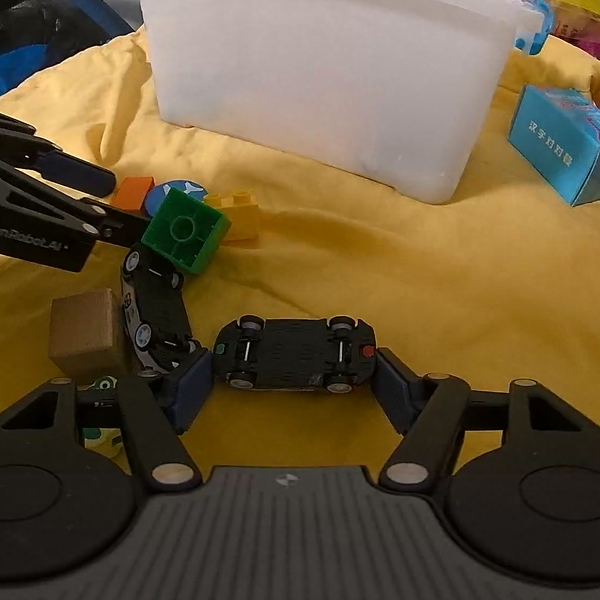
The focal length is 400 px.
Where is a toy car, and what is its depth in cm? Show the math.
Location: (257, 354)
Edges: (294, 319), (294, 389)
Span in the image = 389 - 319 = 70 px
Physical span ≈ 2.6 cm
Distance = focal length * physical span / span in the image = 400 * 2.6 / 70 = 14.9 cm
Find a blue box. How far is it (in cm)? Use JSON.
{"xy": [581, 152], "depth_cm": 24.7}
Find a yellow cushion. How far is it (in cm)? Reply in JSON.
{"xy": [491, 287], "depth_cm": 19.7}
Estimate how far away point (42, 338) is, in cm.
16.5
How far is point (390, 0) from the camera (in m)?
0.163
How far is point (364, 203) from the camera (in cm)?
24.1
